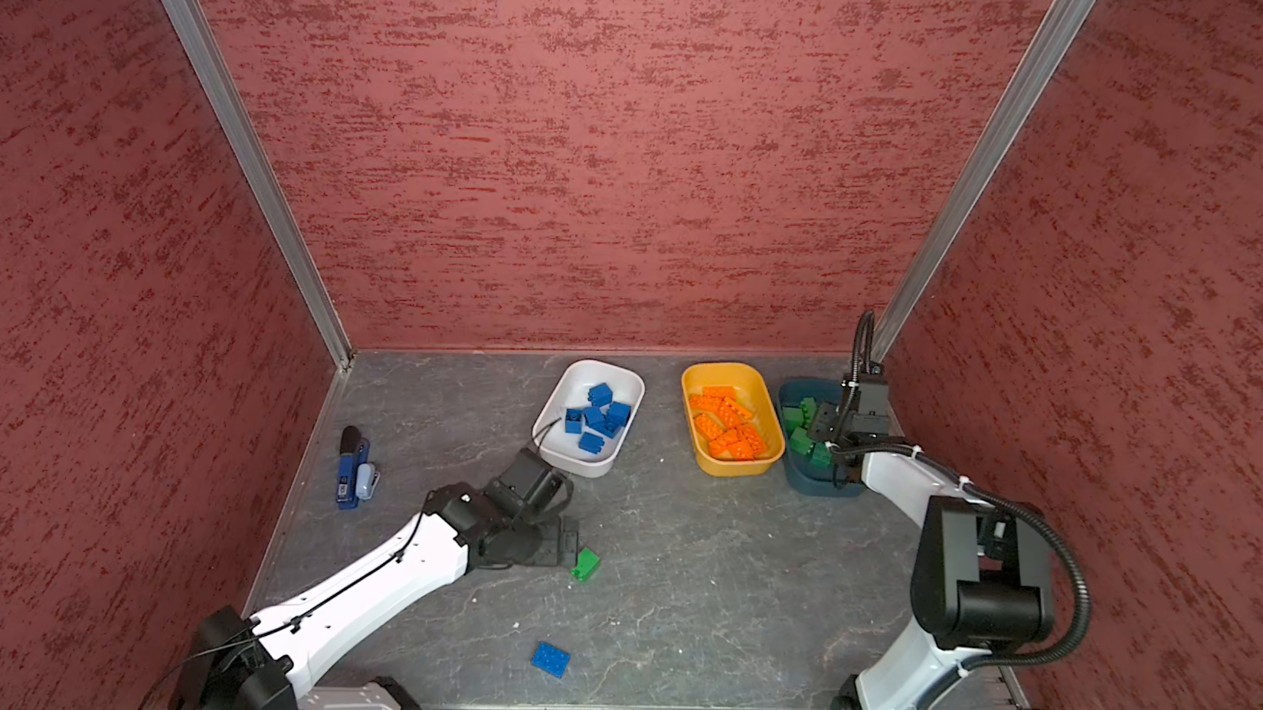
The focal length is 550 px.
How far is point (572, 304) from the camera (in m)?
1.17
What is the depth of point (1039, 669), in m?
0.82
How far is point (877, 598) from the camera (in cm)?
89.9
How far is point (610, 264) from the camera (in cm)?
108.4
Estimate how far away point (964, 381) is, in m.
0.99
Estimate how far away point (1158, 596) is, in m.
0.65
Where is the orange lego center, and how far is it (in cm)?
(705, 421), 109.8 cm
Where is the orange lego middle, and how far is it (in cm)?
(729, 448), 107.9 cm
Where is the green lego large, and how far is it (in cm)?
(584, 562), 90.4 cm
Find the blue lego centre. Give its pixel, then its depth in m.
(617, 414), 1.097 m
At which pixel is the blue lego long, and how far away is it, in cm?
(600, 392), 114.2 cm
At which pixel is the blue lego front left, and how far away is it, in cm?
(550, 659), 81.2 cm
